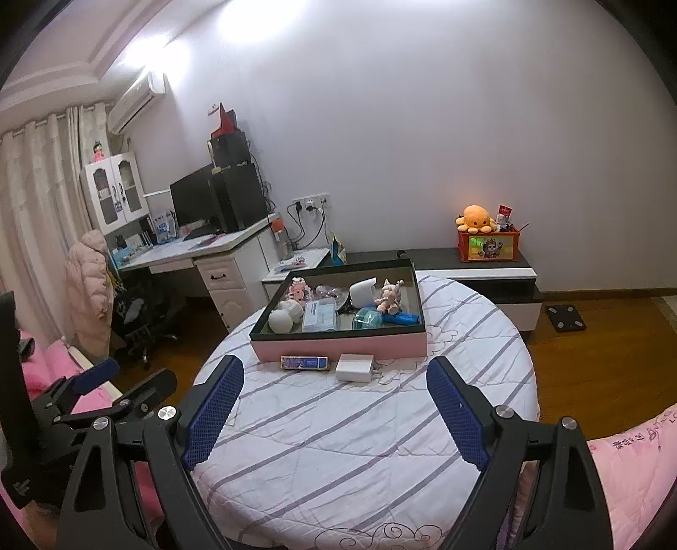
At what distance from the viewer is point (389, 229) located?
58.34 inches

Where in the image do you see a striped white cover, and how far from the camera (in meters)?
(360, 444), 0.263 meters

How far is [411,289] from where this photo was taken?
0.530m

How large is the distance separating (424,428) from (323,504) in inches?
5.66

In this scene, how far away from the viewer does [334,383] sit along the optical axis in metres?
0.361

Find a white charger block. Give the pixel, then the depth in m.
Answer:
(356, 367), 0.355 m

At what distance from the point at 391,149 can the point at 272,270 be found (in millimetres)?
985

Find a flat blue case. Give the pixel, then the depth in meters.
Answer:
[305, 363], 0.392 meters

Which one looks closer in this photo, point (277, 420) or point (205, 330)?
point (277, 420)

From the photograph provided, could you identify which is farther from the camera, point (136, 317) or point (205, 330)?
point (205, 330)

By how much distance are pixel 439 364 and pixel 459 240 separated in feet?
4.521

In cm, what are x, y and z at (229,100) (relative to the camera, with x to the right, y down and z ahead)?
(-69.8, -127.4, 130.8)

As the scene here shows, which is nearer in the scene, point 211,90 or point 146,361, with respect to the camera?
point 211,90

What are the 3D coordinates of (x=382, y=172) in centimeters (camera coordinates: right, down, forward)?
(27.5, -65.2, 132.8)

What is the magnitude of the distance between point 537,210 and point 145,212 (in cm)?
315.5

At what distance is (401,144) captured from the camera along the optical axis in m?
1.213

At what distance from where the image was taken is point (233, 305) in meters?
1.425

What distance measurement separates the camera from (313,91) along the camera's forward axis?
117.5cm

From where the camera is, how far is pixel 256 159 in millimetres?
1487

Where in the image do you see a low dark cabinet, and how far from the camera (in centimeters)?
(487, 271), 109.8 centimeters

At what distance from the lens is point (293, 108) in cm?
125.5
